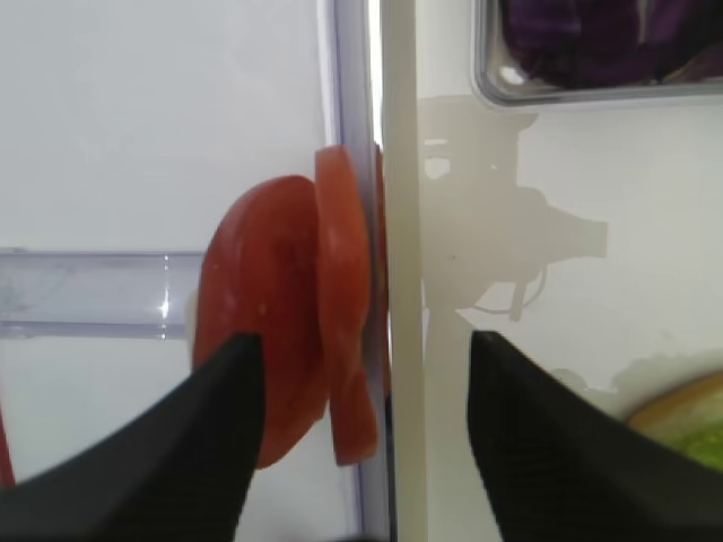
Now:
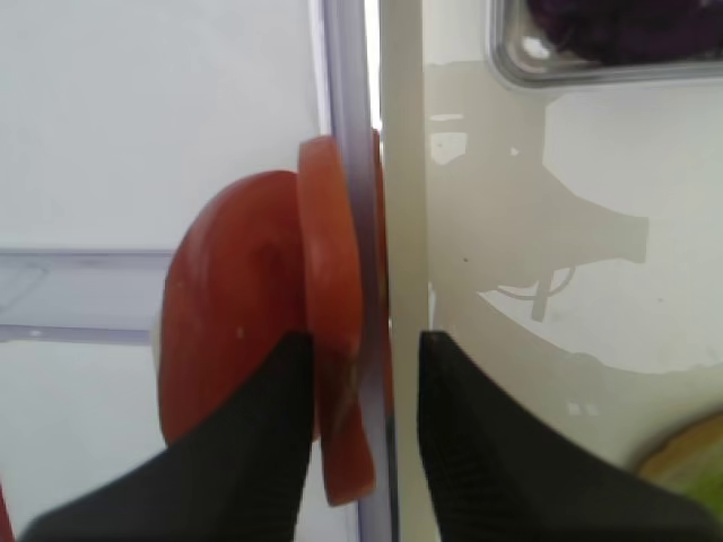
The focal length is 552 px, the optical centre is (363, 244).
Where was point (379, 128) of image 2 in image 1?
[380, 143]
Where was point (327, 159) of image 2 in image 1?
[340, 163]
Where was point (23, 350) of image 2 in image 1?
[43, 346]
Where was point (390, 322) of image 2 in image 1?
[389, 313]
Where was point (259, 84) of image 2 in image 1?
[273, 104]
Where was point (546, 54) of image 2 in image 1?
[520, 81]
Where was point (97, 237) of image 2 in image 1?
[120, 240]
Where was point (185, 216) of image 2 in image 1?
[203, 220]
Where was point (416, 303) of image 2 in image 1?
[409, 298]
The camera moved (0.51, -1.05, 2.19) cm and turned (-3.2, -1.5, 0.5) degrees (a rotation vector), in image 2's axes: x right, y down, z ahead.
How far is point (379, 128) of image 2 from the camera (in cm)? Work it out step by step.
Match in image 1: (380, 143)
Lens distortion: small
Corrected for the turn = (380, 143) rotated by (3.2, 1.5, -0.5) degrees = (394, 110)
Parallax in y = 110 - 128 = -18 px
Pixels from centre = 110 - 244 = -134 px
Depth = (focal length · move down - pixels from centre · move ahead) / parallax = (552 · (-1.05) - (-134) · 2.19) / (-18) = (-579.6 - (-293.46)) / (-18) = -286.14 / (-18) = 15.9 cm
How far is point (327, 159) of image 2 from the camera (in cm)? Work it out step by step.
Match in image 1: (340, 163)
Lens distortion: small
Corrected for the turn = (340, 163) rotated by (3.2, 1.5, -0.5) degrees = (353, 131)
Parallax in y = 131 - 159 = -28 px
Pixels from centre = 131 - 244 = -113 px
Depth = (focal length · move down - pixels from centre · move ahead) / parallax = (552 · (-1.05) - (-113) · 2.19) / (-28) = (-579.6 - (-247.47)) / (-28) = -332.13 / (-28) = 11.9 cm
